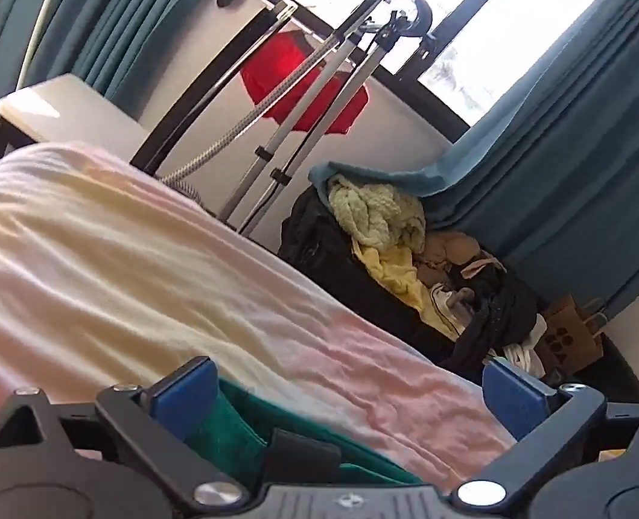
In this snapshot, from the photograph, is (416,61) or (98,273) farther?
(416,61)

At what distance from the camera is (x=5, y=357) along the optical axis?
281 mm

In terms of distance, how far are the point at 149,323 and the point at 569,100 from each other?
155.3 cm

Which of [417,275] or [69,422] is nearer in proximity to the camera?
[69,422]

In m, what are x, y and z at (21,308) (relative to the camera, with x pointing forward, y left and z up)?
(0.318, 0.252, -0.042)

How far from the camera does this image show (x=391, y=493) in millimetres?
61

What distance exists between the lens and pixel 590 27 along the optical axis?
4.150 feet

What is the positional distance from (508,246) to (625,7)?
1.092 meters

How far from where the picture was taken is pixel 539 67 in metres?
1.416

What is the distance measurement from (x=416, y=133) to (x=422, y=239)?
0.417 meters

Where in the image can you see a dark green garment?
(250, 439)

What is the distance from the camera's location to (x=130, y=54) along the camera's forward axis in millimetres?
1326

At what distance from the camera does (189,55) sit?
1452 millimetres

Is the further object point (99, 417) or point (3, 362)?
point (3, 362)

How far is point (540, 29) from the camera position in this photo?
4.717ft

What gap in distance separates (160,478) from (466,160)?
5.365ft

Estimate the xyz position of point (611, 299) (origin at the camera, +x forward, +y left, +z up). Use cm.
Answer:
(190.8, -144.9, -20.9)

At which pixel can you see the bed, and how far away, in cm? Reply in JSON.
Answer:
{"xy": [105, 270], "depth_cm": 39.9}

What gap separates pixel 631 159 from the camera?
1.500m

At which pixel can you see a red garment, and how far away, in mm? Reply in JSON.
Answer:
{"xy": [270, 68], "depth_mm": 1056}

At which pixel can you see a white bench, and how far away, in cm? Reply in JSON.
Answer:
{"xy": [69, 113], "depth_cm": 98.4}
